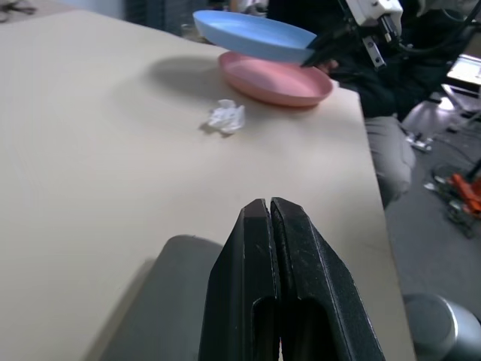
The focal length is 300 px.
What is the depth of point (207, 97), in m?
0.40
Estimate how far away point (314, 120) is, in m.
0.41
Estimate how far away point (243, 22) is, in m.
0.48
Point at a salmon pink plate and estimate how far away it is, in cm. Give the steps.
Location: (276, 79)
Edge pixels: (222, 73), (330, 93)
Size in the image = √((330 − 222)² + (93 − 73)²) = 110 px
Actual size ≈ 17.1 cm
Depth = focal length × actual size / size in the image = 300 × 17.1 / 110 = 46.6 cm
